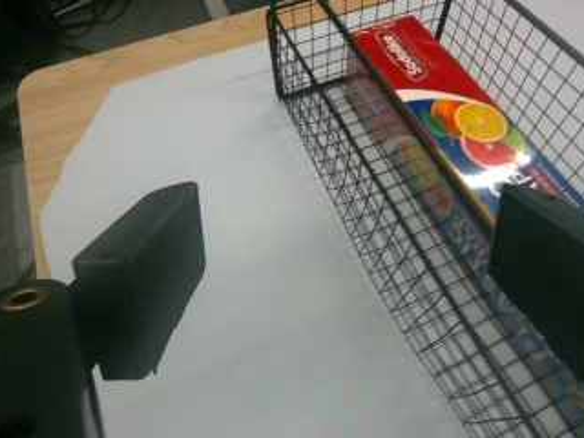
[request] 40 mm — is the spot at (110, 285) closer than that to the camera?
[reply] no
[request] Say which is nearer to the lens: the spot at (42, 170) or the spot at (535, 280). Tell me briefly.
[reply] The spot at (535, 280), I think.
[request] At what distance from the camera does the spot at (320, 316) appear? Tell me briefly.
[reply] Depth: 232 mm.
[request] is the spot at (110, 22) nearer to camera compared to the spot at (271, 165)
[reply] no
[request] Depth of the spot at (471, 97) from the viewer? Tell me briefly.
[reply] 233 mm, roughly.
